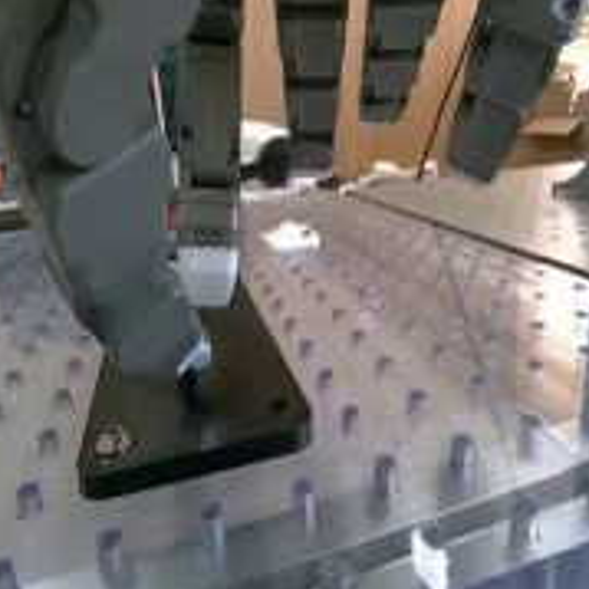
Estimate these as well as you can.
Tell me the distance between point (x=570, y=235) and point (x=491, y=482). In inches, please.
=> 10.6 inches
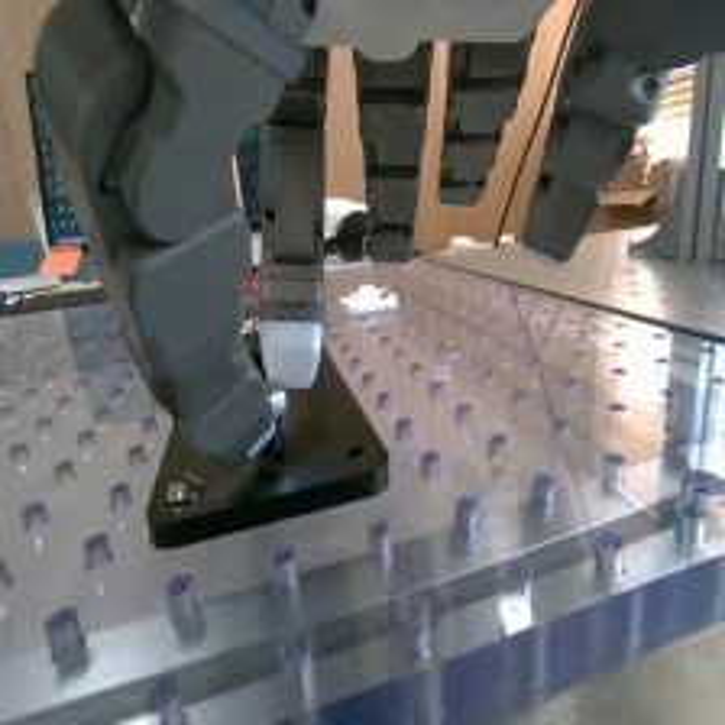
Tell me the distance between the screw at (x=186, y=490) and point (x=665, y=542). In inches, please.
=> 4.9 inches
